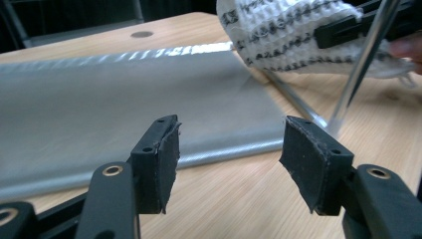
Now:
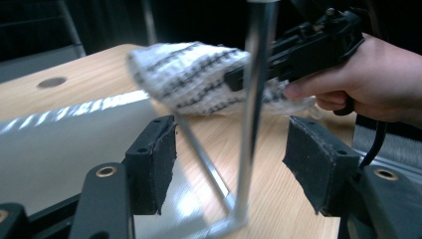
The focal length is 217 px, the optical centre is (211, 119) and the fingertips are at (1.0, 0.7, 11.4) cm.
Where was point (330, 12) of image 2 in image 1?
out of view
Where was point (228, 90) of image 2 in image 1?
[314, 46]
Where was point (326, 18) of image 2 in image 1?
out of view
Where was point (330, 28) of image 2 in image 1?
out of view
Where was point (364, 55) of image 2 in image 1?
out of view
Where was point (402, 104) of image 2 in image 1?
out of view
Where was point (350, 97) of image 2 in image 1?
out of view
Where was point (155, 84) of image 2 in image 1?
[248, 24]
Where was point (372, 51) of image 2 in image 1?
out of view
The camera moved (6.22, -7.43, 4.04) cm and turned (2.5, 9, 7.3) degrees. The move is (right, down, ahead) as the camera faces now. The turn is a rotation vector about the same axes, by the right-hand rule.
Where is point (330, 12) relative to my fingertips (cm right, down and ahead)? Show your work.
Same point in image 1: out of view, so can't triangulate
Depth by eye ≈ 18.5 cm
Right of the camera ≈ 10.3 cm
Down from the camera ≈ -9.3 cm
From the fingertips = (right, down, depth) - fingertips = (10.3, -9.3, 18.5) - (1.0, 0.7, 11.4) = (9.3, -10.0, 7.1) cm
Would the fingertips close on that exact spot? no
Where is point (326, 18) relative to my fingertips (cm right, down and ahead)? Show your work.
Same point in image 1: out of view, so can't triangulate
Depth by eye ≈ 18.8 cm
Right of the camera ≈ 10.1 cm
Down from the camera ≈ -8.9 cm
From the fingertips = (right, down, depth) - fingertips = (10.1, -8.9, 18.8) - (1.0, 0.7, 11.4) = (9.1, -9.6, 7.4) cm
Would the fingertips close on that exact spot? no
